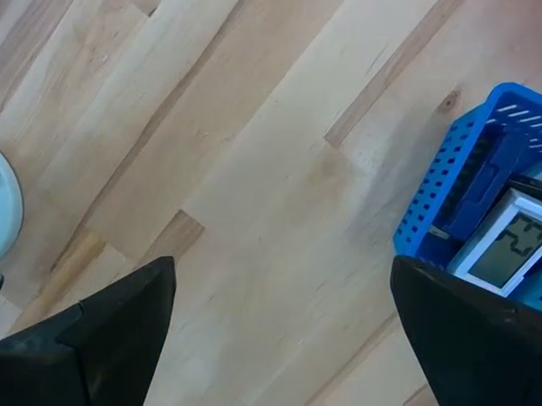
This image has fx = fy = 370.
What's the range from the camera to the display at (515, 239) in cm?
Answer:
Close to 20.7 cm.
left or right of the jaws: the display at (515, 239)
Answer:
For the display at (515, 239), it's right.
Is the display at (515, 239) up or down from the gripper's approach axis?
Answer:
Move the gripper down.
